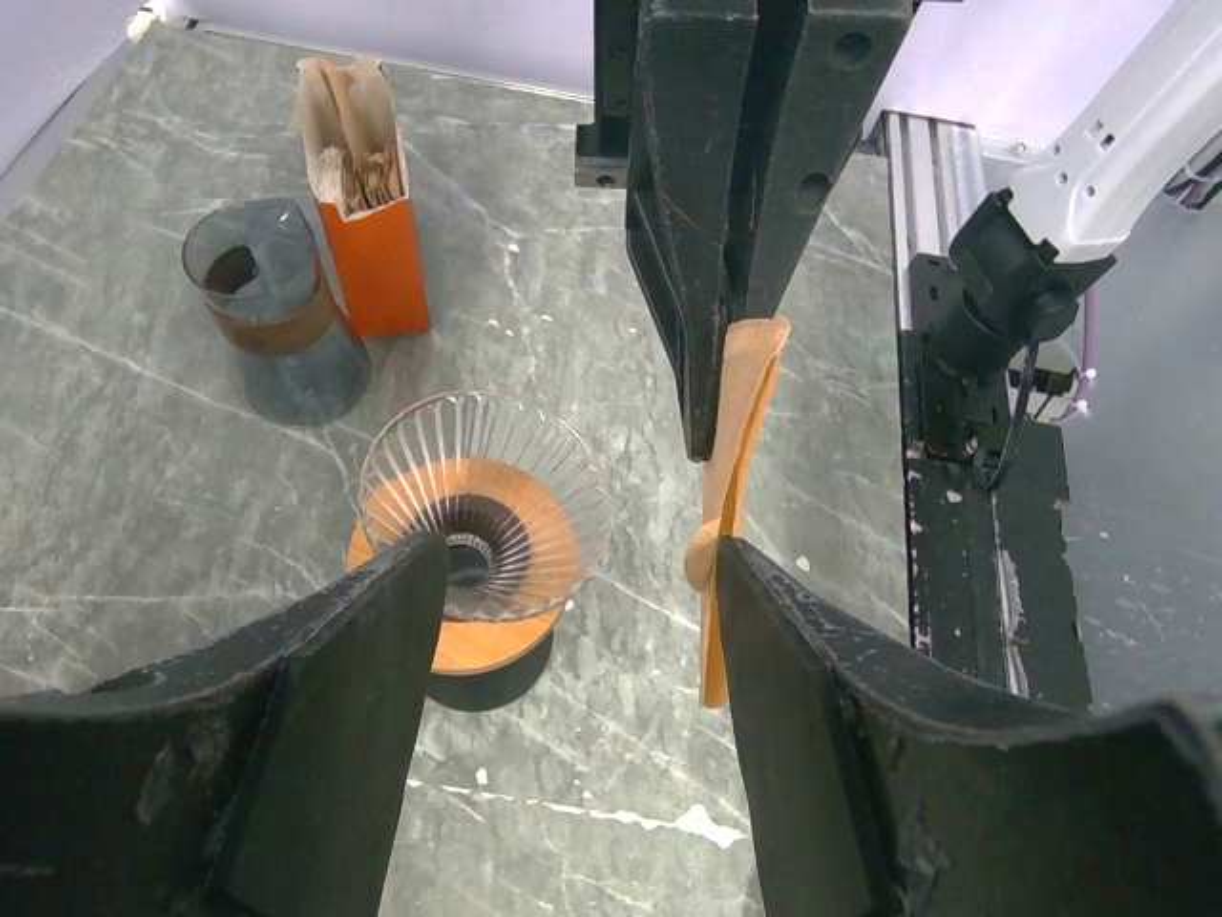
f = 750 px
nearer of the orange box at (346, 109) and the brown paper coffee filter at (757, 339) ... The brown paper coffee filter
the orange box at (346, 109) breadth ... 5.7 cm
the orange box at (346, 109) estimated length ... 17.4 cm
